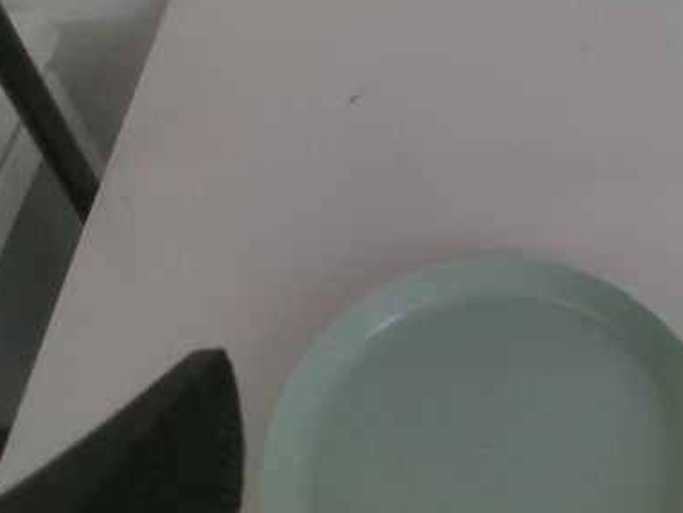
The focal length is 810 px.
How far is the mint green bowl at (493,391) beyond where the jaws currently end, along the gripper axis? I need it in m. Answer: Roughly 0.205 metres ahead of the tips.
